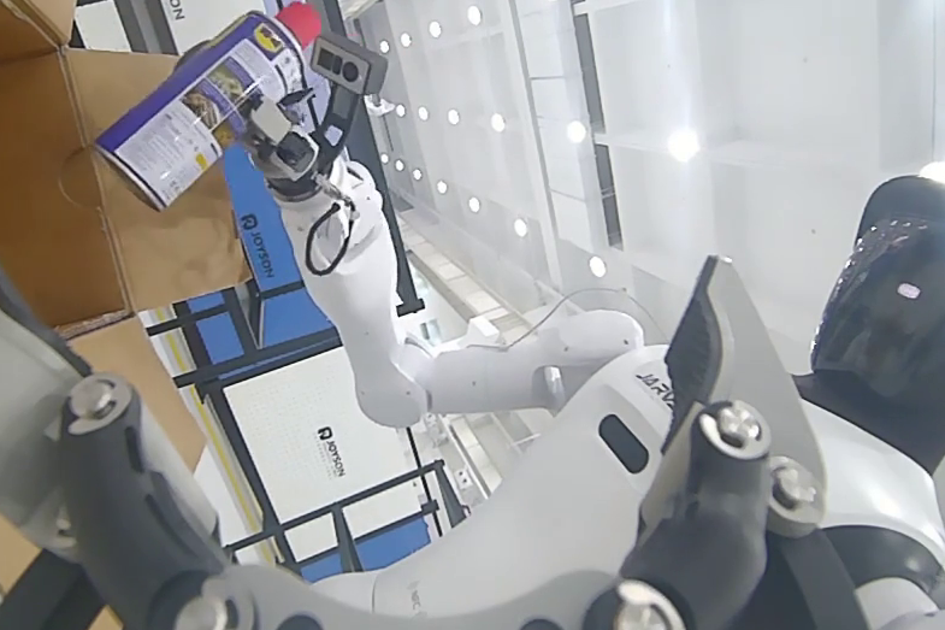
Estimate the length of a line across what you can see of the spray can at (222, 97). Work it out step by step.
Actual size: about 6.1 cm
Edges: (184, 55), (243, 121)
Apparent size = sqrt((243 - 184)^2 + (121 - 55)^2) = 89 px
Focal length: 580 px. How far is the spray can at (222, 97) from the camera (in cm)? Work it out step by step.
Distance = focal length * actual size / apparent size = 580 * 6.1 / 89 = 39.8 cm
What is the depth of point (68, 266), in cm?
45.7
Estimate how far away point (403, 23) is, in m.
7.38
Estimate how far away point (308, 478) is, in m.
3.62
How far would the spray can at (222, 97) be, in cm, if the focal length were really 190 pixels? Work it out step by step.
Distance = focal length * actual size / apparent size = 190 * 6.1 / 89 = 13.0 cm
